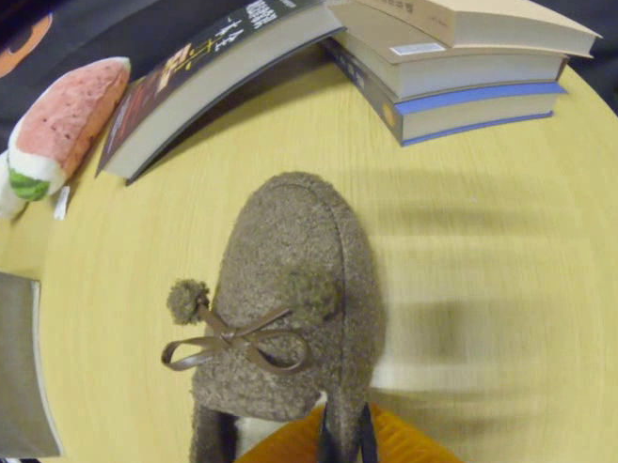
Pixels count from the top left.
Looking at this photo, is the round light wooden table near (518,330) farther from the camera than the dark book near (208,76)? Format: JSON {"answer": false}
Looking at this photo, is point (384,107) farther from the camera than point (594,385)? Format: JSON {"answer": true}
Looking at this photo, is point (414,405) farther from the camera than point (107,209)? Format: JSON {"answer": false}
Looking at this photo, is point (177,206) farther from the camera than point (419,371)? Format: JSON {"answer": true}
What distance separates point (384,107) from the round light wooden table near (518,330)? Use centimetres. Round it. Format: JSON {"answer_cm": 20}
